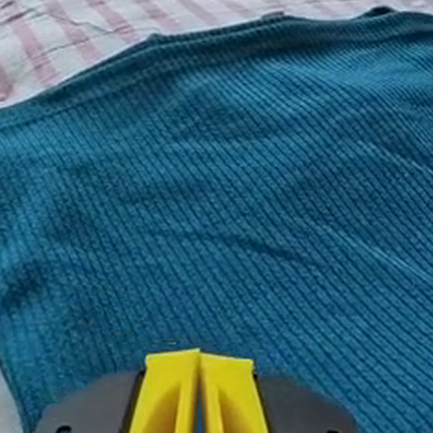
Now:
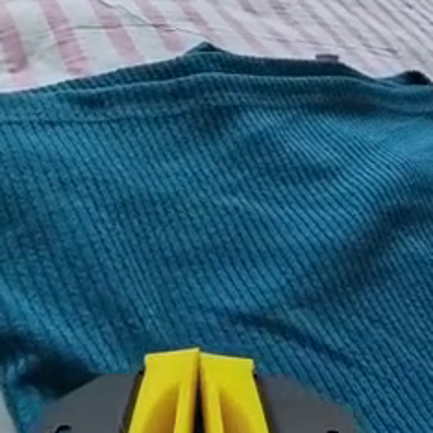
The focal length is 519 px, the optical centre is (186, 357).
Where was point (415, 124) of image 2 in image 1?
[380, 50]
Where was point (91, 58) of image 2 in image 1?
[62, 72]
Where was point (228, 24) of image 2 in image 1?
[188, 10]
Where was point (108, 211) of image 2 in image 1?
[67, 190]
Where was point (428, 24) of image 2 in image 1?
out of view
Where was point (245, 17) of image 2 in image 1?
out of view
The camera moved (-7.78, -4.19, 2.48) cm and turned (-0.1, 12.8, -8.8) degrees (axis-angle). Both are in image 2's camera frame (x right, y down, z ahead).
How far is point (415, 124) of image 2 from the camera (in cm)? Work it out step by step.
Same point in image 1: (380, 50)
Lens distortion: too large to triangulate
Depth by eye: about 37.5 cm
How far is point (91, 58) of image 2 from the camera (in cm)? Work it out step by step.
Same point in image 1: (62, 72)
Lens distortion: too large to triangulate
Depth by eye: about 32.4 cm
